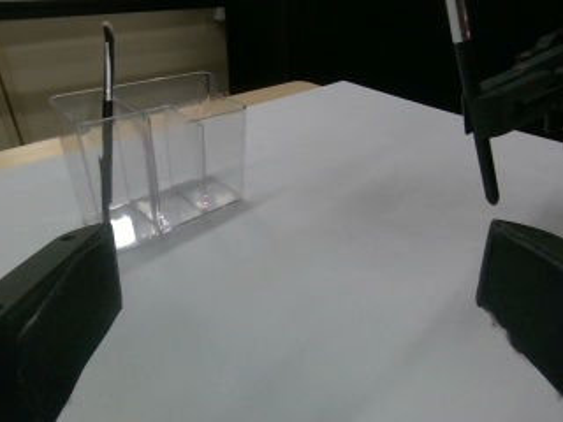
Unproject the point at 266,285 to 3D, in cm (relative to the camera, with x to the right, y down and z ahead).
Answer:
(-1.0, 5.0, 25.7)

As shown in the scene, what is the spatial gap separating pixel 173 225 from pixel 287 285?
0.104 meters

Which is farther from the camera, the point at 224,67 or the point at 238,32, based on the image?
the point at 224,67

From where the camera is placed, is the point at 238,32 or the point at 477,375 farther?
the point at 238,32

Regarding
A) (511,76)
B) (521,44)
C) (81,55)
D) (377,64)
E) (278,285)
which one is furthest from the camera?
(81,55)

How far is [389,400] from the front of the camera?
0.647ft

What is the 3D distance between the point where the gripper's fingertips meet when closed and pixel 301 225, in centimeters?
20.5

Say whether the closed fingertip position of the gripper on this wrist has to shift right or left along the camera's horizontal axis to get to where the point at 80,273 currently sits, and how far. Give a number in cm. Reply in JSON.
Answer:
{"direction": "left", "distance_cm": 4.2}

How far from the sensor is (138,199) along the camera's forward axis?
0.860 ft

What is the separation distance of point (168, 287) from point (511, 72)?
242 mm

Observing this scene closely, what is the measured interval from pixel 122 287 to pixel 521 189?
383 millimetres

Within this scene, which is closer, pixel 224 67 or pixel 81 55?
pixel 81 55

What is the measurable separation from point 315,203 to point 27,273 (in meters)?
0.296

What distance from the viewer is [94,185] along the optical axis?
0.237 metres

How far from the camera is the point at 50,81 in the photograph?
1.323 m

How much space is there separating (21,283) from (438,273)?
0.273 m

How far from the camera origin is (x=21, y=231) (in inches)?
11.12

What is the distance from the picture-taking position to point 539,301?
0.074 metres

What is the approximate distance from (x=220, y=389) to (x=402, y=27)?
116.0 centimetres

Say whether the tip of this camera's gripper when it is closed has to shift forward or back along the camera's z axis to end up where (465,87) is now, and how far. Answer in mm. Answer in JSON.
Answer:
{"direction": "forward", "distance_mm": 82}

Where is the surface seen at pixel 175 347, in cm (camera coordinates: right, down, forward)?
(-6.0, 7.7, 21.2)

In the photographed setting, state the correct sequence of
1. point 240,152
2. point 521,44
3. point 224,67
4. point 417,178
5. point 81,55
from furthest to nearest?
point 224,67 → point 81,55 → point 521,44 → point 417,178 → point 240,152

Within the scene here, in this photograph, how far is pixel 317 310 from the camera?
0.243 metres

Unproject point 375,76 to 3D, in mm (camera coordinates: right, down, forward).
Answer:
(299, -431, 1237)

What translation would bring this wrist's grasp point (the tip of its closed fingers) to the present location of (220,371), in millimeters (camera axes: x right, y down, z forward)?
(-36, 78, 88)

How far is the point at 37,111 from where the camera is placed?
1.334m

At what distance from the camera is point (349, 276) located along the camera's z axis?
27.1 cm
